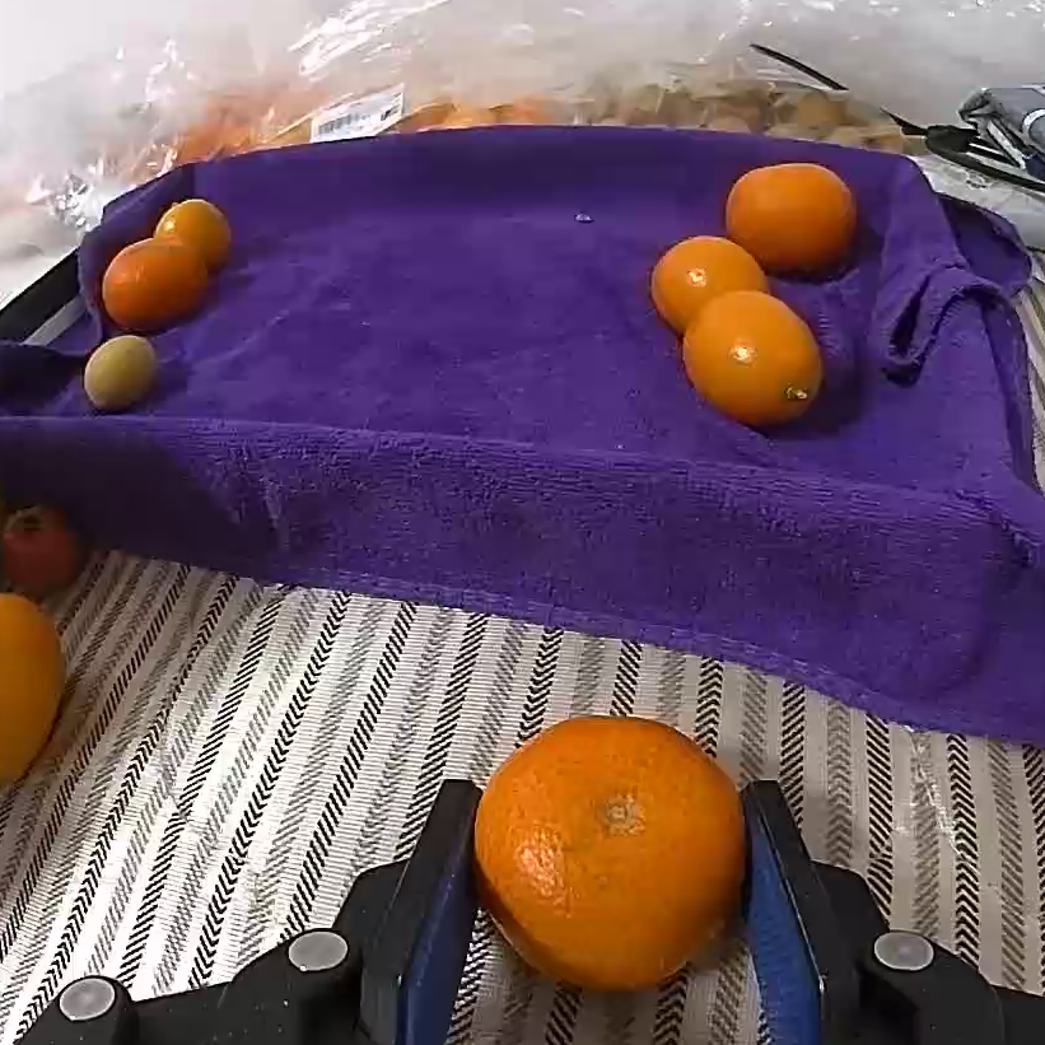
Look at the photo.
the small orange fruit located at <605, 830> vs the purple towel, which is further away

purple towel

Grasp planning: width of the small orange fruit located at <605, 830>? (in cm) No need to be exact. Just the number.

4

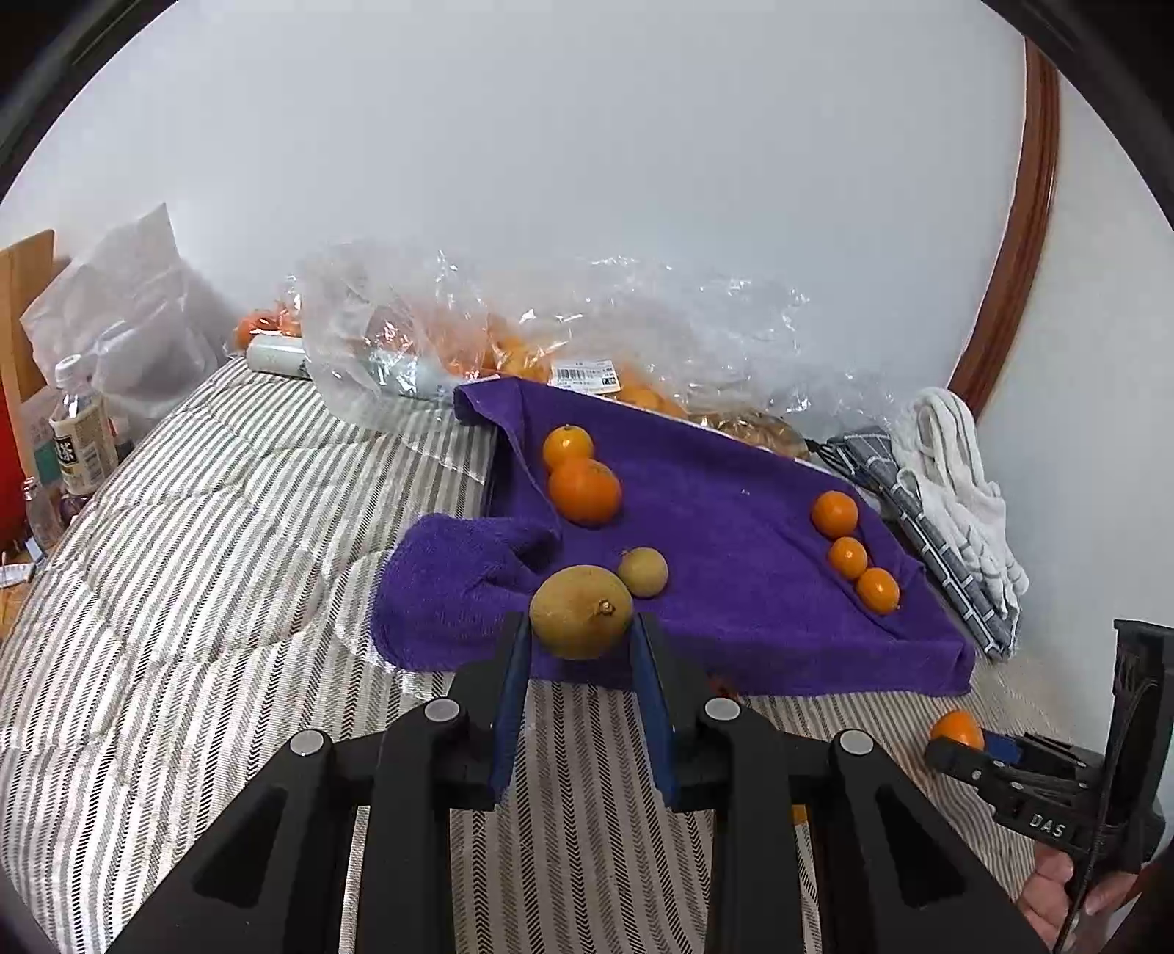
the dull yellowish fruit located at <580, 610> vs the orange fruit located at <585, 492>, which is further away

orange fruit

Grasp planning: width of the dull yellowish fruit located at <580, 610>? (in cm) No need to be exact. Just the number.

3

